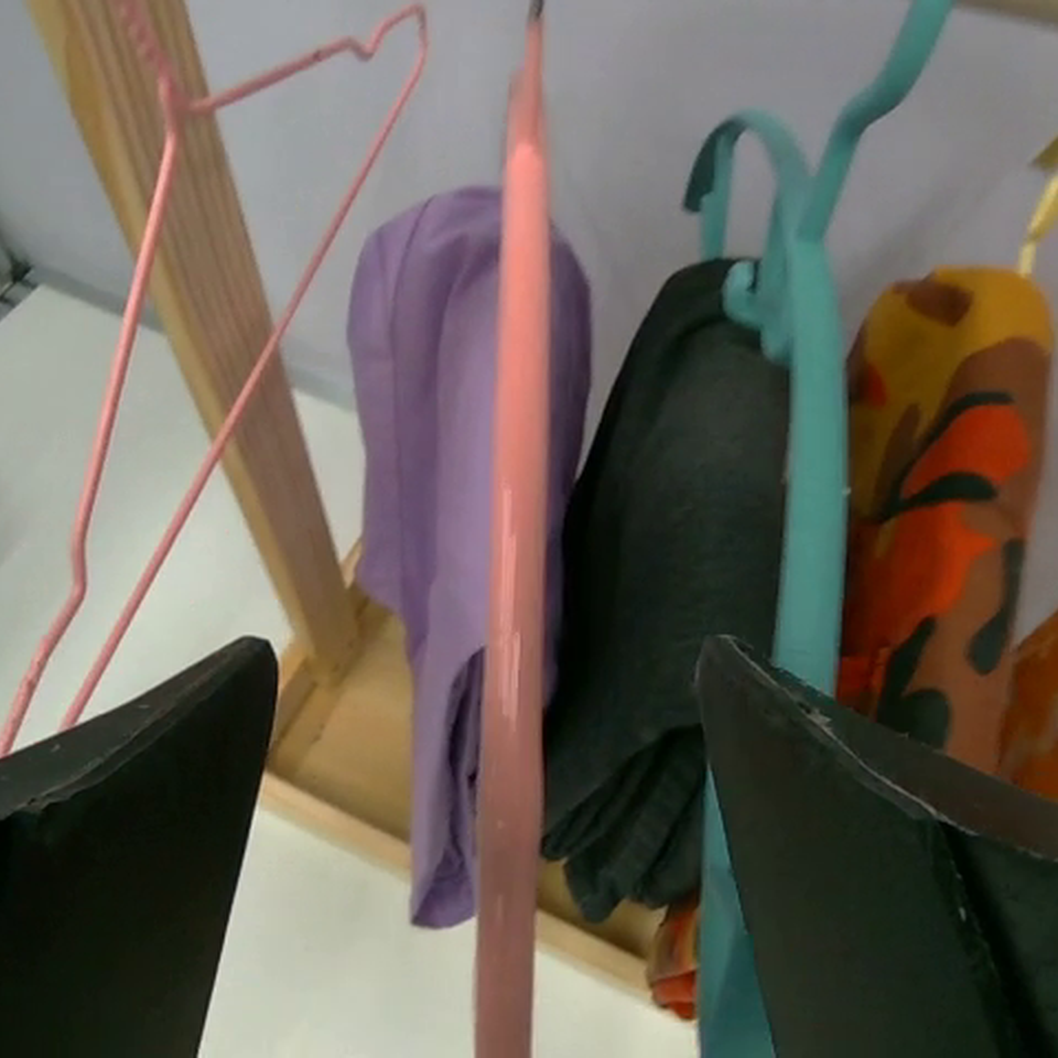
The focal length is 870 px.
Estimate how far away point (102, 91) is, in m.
0.255
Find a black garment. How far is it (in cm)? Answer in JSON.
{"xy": [675, 512], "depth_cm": 27.9}
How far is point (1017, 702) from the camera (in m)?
0.409
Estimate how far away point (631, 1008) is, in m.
0.550
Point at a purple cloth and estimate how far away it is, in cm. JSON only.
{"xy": [422, 331], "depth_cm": 41.4}
